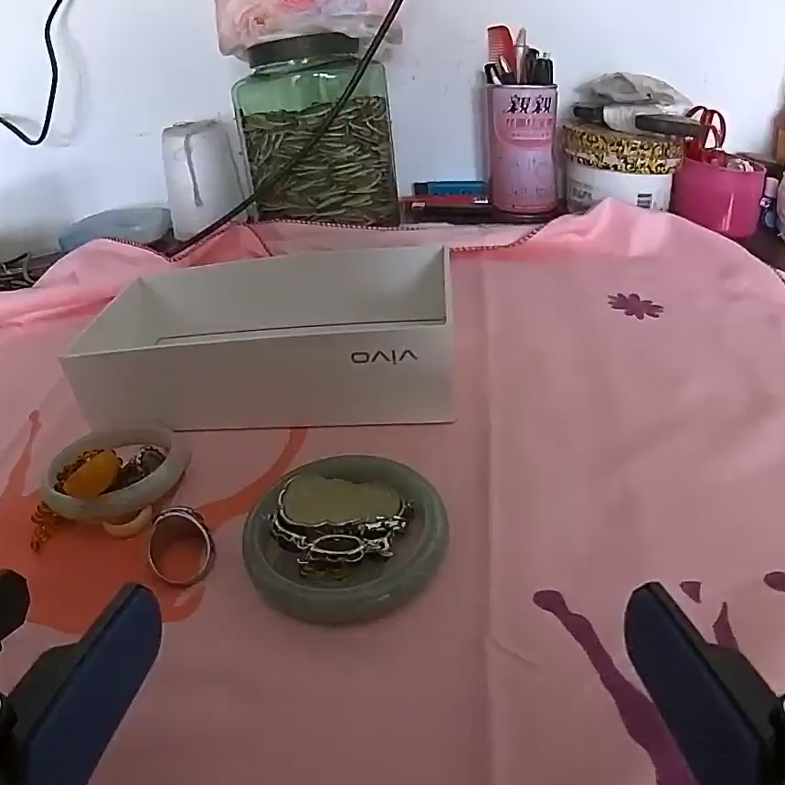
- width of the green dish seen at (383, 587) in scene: 2.8 inches.
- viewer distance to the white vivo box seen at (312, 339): 8.7 inches.
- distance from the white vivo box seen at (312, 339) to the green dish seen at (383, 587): 4.1 inches.
